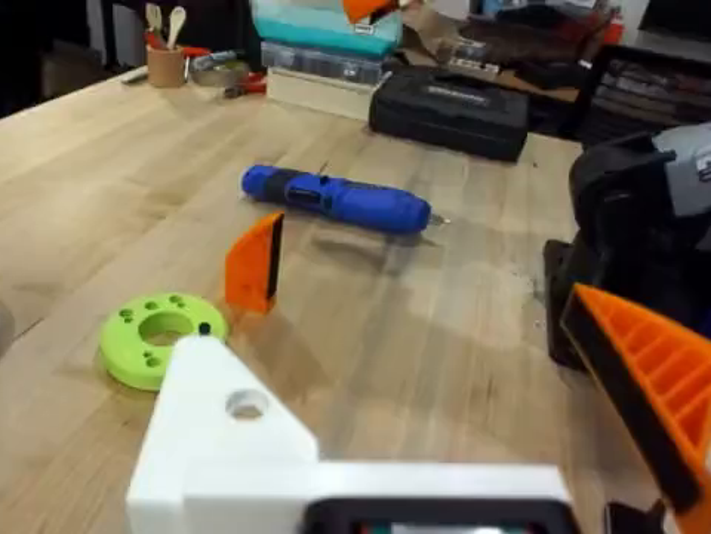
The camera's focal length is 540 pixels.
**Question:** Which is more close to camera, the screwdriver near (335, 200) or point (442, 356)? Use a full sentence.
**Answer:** Measured from the camera, the closer of the screwdriver near (335, 200) and point (442, 356) is point (442, 356).

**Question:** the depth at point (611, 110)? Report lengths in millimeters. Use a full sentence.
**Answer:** The range from the camera to point (611, 110) is 1609 mm.

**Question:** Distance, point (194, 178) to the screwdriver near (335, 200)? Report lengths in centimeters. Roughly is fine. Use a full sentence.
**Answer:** As the crow flies, point (194, 178) to the screwdriver near (335, 200) is 18 cm.

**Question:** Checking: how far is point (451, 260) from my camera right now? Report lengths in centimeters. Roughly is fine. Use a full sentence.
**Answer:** In camera coordinates, point (451, 260) has a depth of 56 cm.

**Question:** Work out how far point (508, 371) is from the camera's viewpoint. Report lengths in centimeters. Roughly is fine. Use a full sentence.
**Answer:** Measured from the camera, point (508, 371) is 43 cm away.

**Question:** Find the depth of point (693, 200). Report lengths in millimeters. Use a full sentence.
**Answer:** The camera sees point (693, 200) at a depth of 411 mm.

